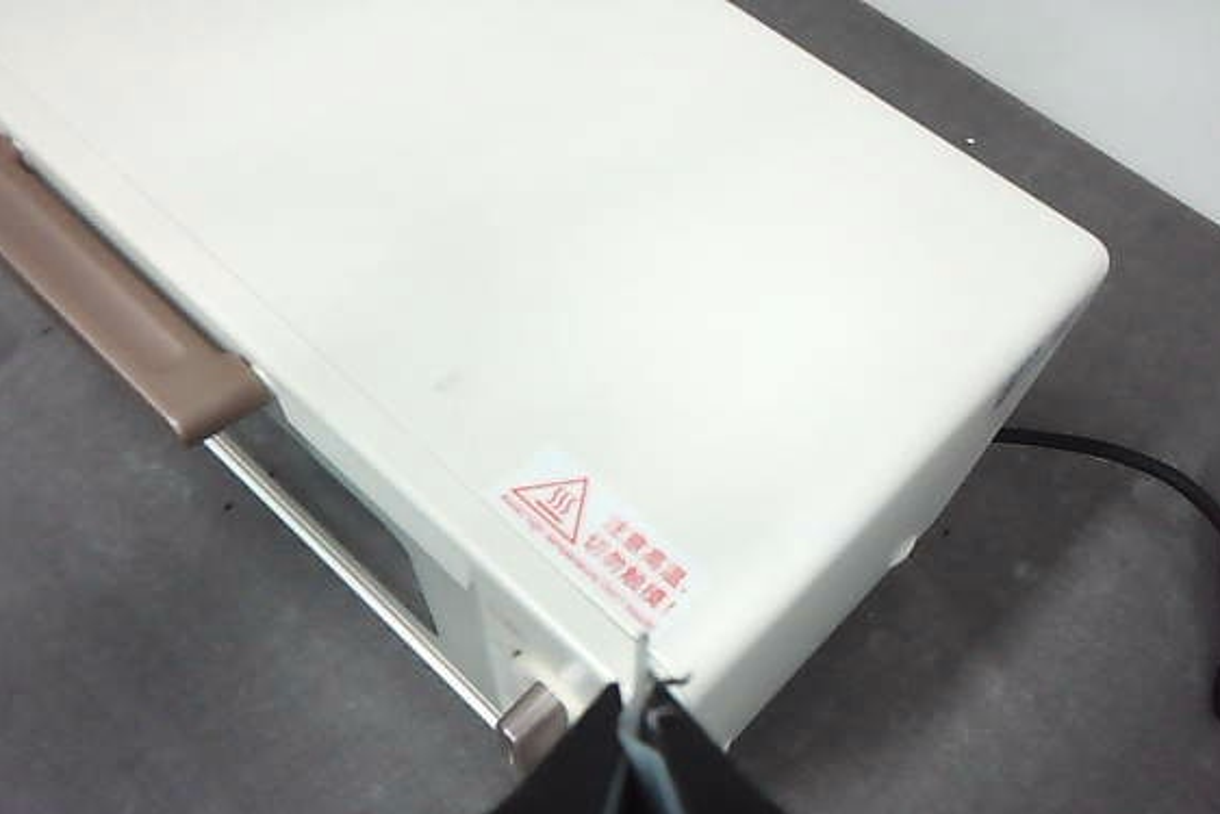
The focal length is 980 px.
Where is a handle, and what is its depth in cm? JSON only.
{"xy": [198, 385], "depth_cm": 26.1}
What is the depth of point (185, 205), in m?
0.269
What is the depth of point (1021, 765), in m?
0.420
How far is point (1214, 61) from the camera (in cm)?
51.5
